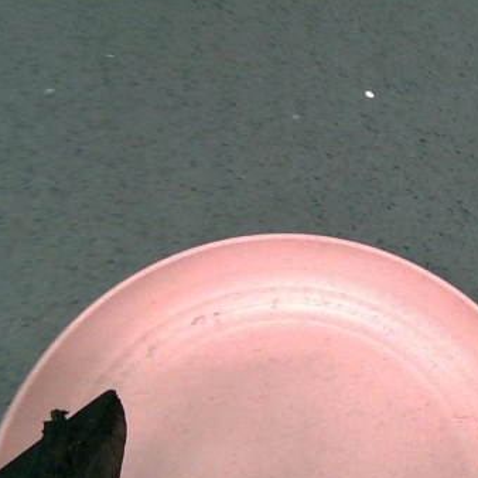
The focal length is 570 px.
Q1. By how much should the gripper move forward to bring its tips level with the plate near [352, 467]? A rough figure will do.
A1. 9cm

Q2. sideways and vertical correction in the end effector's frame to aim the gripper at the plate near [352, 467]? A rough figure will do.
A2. 1cm to the right; 11cm down

